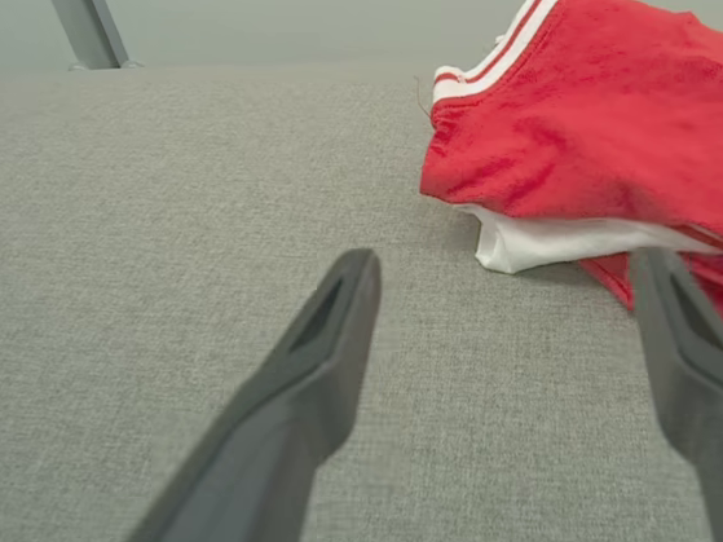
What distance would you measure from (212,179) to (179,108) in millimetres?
100

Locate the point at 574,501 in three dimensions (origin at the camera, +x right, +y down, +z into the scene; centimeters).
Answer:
(6.3, 6.8, 18.5)

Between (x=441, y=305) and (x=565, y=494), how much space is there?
8.3 centimetres

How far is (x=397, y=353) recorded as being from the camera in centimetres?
23.2

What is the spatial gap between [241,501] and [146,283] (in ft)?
0.737

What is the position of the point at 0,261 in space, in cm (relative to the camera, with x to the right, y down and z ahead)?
(-15.9, -0.5, 31.6)

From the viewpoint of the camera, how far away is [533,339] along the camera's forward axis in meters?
0.223

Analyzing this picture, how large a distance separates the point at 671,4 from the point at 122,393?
0.627m

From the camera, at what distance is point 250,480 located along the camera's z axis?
0.073 meters

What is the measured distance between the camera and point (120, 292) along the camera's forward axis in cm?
28.2

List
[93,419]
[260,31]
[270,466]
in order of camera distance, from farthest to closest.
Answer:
[260,31], [93,419], [270,466]

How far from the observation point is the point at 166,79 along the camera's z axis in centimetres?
45.4

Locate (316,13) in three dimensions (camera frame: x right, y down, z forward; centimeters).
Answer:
(-5.2, -29.6, 73.0)

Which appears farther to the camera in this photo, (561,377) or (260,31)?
(260,31)

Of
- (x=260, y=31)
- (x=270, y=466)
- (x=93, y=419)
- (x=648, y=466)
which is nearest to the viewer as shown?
(x=270, y=466)

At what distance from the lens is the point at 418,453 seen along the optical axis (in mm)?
206

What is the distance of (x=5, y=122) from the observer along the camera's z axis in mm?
441

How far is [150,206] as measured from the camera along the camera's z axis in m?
0.325

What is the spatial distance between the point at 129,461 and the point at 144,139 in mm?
212

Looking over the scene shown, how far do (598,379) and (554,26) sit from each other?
14.3cm

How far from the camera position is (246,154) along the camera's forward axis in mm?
347

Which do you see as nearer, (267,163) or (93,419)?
(93,419)

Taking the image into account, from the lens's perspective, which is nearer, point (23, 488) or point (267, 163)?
point (23, 488)
